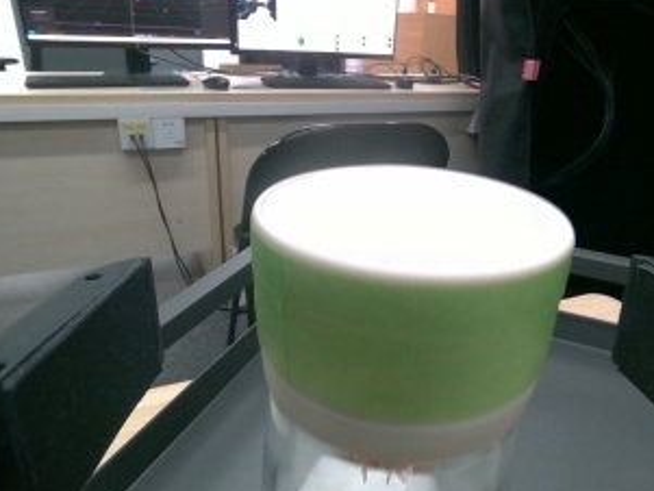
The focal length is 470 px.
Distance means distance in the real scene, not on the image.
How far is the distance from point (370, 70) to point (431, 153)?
94.7cm

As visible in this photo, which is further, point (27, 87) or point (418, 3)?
point (418, 3)

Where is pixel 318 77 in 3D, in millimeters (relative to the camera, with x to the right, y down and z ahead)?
(-31, -612, 1713)

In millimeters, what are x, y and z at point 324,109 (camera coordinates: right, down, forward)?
(-6, -437, 1517)

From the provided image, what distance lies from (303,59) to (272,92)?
1.169 feet

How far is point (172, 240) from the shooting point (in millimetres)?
1512

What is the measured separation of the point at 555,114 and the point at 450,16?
2.443 ft

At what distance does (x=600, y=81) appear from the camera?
4.320ft

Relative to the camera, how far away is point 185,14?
5.050ft

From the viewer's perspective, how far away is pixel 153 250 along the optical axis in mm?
1504

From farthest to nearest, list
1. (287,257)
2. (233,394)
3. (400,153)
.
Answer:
(400,153) > (233,394) > (287,257)

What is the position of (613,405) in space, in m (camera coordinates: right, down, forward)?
(0.163, 0.091, 0.264)

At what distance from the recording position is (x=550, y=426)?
0.25 metres

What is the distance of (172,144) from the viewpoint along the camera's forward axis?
1.39m

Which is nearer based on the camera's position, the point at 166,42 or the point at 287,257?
the point at 287,257

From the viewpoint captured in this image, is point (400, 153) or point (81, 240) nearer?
point (400, 153)

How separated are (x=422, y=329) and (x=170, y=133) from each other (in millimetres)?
1413

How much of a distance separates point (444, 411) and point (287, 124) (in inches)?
58.46

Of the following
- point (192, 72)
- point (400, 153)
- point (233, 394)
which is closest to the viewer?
point (233, 394)

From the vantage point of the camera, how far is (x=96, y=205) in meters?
1.39

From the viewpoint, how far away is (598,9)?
4.204ft

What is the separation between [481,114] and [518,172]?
0.719ft

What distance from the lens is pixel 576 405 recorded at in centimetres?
26.5
